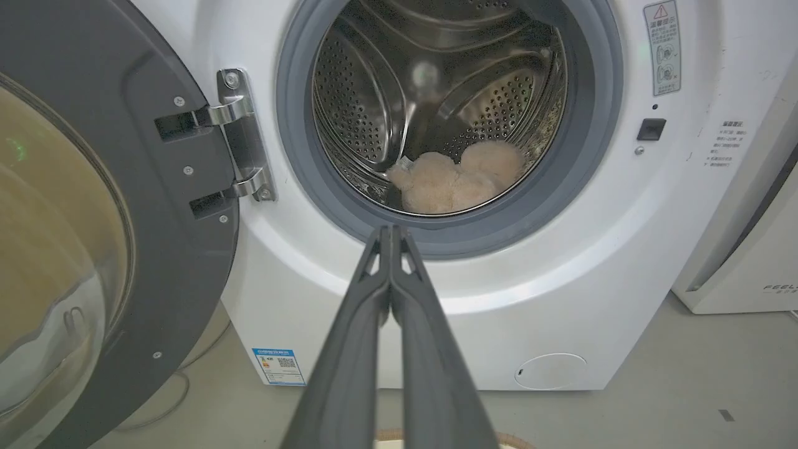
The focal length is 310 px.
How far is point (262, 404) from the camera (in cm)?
55.7
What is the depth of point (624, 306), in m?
0.407
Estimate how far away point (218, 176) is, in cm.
28.7
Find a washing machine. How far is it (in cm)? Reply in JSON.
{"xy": [212, 123], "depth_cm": 27.9}
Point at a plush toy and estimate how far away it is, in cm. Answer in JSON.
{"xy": [444, 188], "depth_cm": 55.3}
